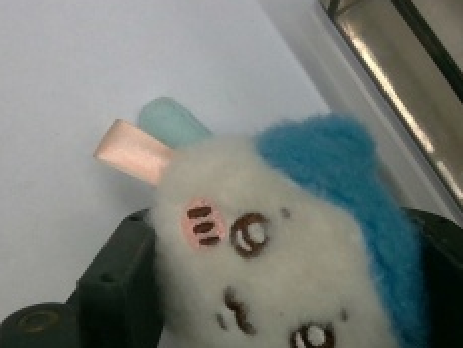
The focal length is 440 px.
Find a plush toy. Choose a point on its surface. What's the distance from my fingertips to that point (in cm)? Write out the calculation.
Where the fingertips would meet: at (279, 238), depth ~ 11.2 cm
Plush toy: at (290, 284), depth ~ 6.4 cm
Ahead = object depth - fingertip depth = 6.4 - 11.2 = -4.8 cm
Right of the fingertips ~ -0.2 cm
Down from the fingertips ~ 0.4 cm
Distance = sqrt(ahead**2 + right**2 + down**2) = sqrt((-4.8)**2 + (-0.2)**2 + 0.4**2) = 4.8 cm
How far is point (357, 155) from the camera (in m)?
0.074
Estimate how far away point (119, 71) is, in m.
0.117
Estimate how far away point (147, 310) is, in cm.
7.2
